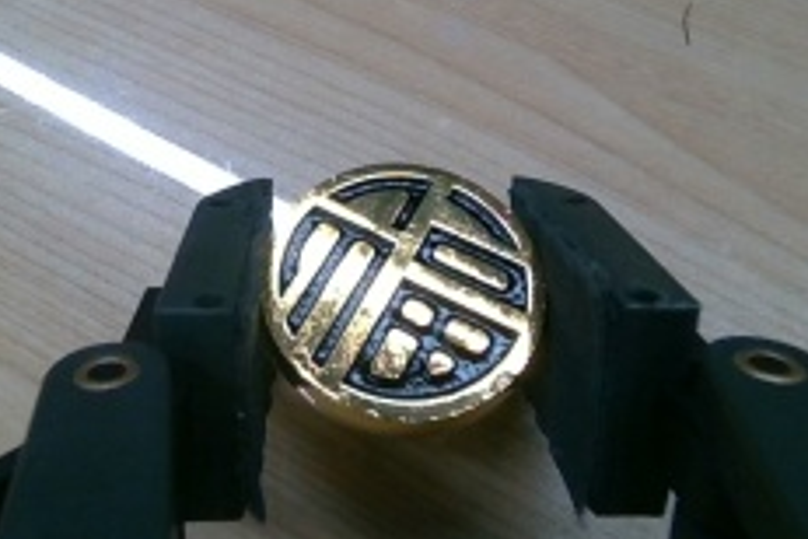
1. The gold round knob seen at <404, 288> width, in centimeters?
Approximately 3 centimetres.
